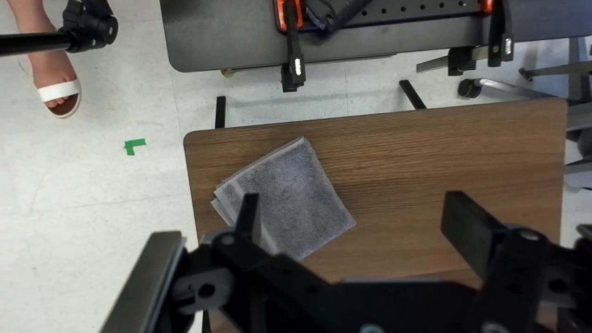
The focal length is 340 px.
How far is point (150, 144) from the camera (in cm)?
119.7
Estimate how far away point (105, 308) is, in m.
1.325
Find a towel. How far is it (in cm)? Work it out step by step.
Pixel: (307, 218)
Edge pixels: (254, 162), (307, 255)
Apparent size = √((307 − 254)² + (255 − 162)²) = 107 px
True size ≈ 17.3 cm
Distance = focal length × true size ÷ apparent size = 340 × 17.3 ÷ 107 = 55.0 cm
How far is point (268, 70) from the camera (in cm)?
116.4
